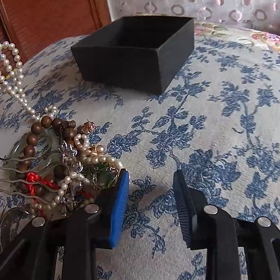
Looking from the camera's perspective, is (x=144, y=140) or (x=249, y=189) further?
(x=144, y=140)

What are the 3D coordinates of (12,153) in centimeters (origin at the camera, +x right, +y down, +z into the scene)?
(-16.0, 1.8, 18.4)

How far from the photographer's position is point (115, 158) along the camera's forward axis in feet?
0.47

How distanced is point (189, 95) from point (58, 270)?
0.21 meters

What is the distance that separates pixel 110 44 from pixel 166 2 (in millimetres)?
1965

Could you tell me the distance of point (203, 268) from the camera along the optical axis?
90 millimetres

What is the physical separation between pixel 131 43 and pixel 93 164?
0.24 metres

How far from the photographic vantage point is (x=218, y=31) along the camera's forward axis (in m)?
0.93

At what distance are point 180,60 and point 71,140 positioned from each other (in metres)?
0.16

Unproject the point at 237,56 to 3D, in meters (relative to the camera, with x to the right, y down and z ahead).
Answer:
(0.151, -0.130, 0.228)

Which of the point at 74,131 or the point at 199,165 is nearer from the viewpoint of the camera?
the point at 199,165

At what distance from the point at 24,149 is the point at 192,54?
259mm

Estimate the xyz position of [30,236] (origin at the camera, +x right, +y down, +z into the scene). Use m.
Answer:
(-0.047, 0.041, 0.058)

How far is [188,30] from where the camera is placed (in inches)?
7.84

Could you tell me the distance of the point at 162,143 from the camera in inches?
6.17

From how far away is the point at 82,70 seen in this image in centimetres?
22.6

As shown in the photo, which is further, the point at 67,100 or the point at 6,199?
the point at 67,100

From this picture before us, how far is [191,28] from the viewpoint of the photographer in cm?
20.7

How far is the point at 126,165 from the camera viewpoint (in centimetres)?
15.0

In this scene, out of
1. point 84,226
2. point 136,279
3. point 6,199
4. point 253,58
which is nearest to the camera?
point 84,226

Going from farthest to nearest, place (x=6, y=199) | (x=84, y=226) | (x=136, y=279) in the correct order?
(x=6, y=199)
(x=136, y=279)
(x=84, y=226)

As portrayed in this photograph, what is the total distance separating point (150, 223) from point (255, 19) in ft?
7.05

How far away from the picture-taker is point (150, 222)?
0.12m
